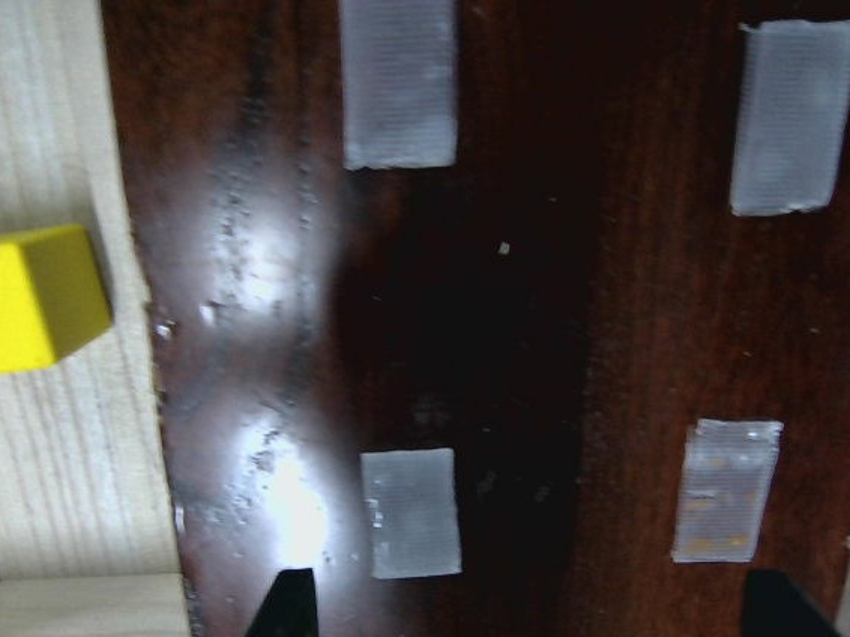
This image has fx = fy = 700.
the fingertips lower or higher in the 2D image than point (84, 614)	higher
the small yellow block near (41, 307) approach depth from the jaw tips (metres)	0.101
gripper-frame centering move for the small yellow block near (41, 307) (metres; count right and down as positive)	-0.168, -0.037
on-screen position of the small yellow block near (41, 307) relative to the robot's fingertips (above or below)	above
